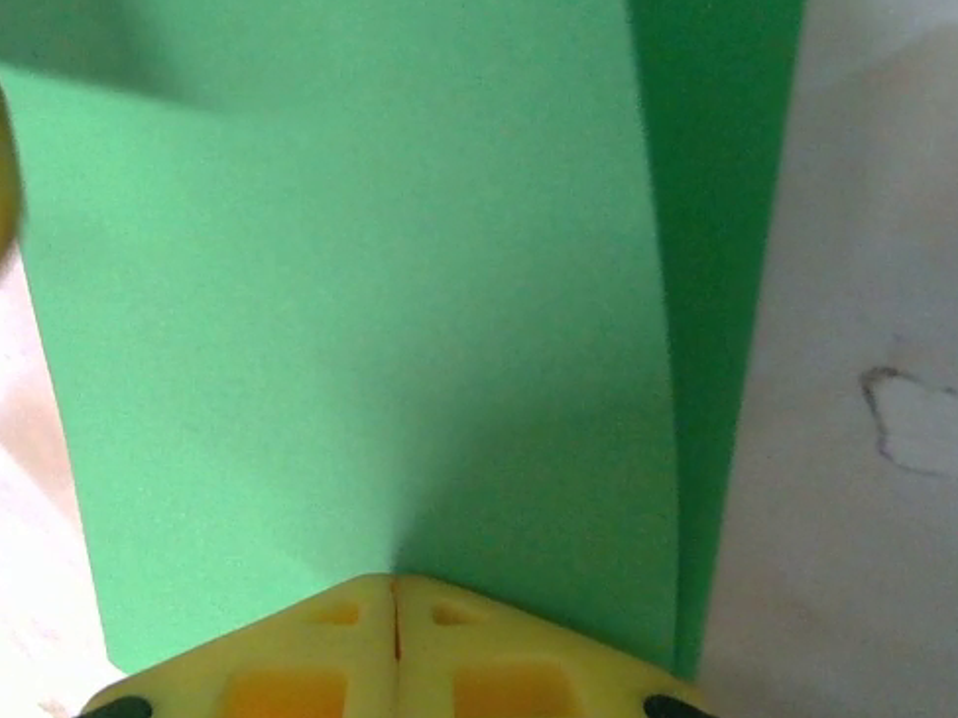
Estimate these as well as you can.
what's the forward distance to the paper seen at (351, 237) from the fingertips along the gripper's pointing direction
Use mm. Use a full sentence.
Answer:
The along-axis distance from the fingertips to the paper seen at (351, 237) works out to 7mm.
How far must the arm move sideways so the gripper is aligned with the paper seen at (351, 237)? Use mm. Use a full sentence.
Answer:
The arm's lateral step to align the jaws with the paper seen at (351, 237) is 5mm left.
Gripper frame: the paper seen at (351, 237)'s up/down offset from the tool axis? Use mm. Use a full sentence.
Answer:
In the wrist view, the vertical jog that puts the tool tip in line with the paper seen at (351, 237) is 46mm up.
